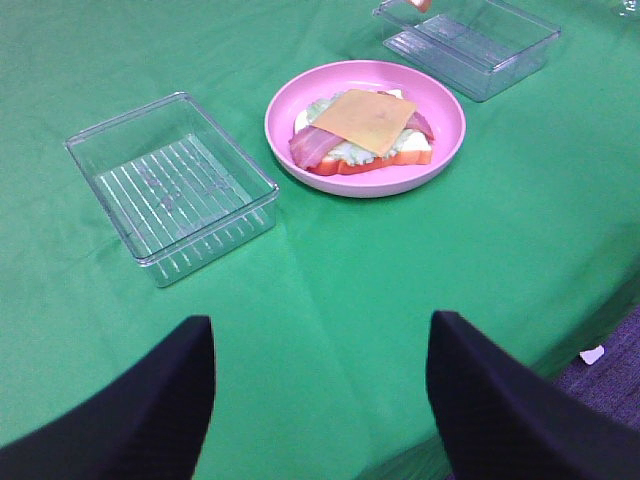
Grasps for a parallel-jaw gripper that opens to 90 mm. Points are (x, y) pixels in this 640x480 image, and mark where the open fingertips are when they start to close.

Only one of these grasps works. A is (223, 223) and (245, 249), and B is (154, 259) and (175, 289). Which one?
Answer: A

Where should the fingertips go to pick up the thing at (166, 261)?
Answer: [[206, 169], [254, 150]]

